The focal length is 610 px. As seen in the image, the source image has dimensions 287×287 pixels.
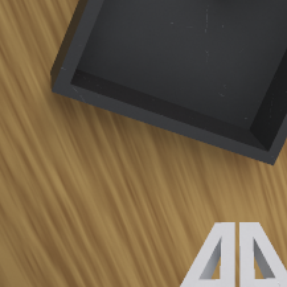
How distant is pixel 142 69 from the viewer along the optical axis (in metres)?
0.367

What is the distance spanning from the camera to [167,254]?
41.9 cm

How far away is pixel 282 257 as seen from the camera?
1.429ft

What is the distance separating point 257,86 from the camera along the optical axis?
38.2cm

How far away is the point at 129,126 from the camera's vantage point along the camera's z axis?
0.382 meters

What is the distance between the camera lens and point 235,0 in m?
0.359
